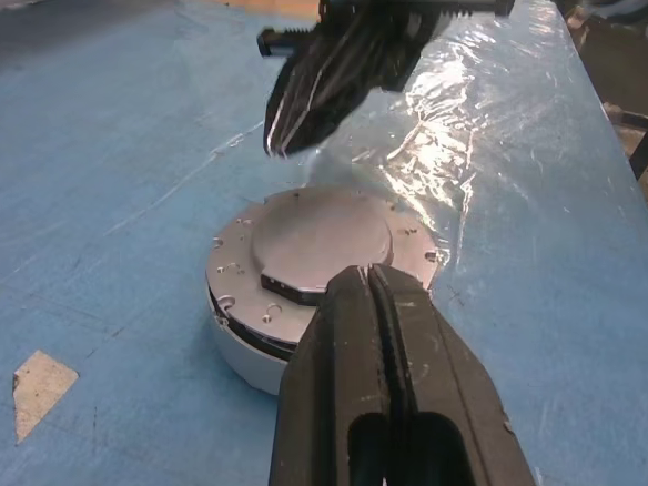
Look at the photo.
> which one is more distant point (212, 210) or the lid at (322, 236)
Point (212, 210) is more distant.
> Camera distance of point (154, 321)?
Somewhere near 19.9 cm.
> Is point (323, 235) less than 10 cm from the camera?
No.
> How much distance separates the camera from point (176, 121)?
About 34.9 cm from the camera.
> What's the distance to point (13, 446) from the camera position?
Maybe 15.5 cm.
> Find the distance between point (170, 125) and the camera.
That's 34.4 cm.
